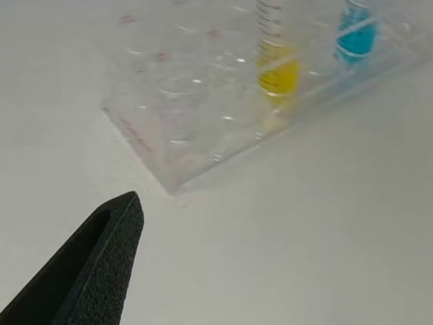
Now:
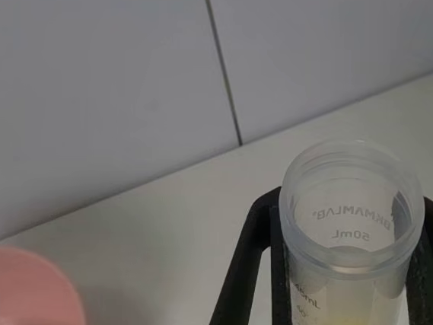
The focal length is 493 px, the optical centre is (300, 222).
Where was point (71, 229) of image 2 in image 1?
out of view
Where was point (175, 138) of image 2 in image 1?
out of view
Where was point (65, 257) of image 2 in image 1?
out of view
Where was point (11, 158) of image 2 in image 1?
out of view
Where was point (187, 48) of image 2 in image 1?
out of view
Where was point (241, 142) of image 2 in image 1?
out of view
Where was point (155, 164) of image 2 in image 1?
out of view
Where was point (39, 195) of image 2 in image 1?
out of view
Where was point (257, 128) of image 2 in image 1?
out of view
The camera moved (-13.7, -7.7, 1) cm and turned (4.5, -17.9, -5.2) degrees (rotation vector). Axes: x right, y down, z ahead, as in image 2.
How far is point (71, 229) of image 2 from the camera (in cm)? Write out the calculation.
Same point in image 1: out of view, so can't triangulate
Depth ≈ 39.3 cm
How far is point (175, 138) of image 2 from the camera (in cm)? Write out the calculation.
Same point in image 1: out of view, so can't triangulate
Depth ≈ 39.7 cm
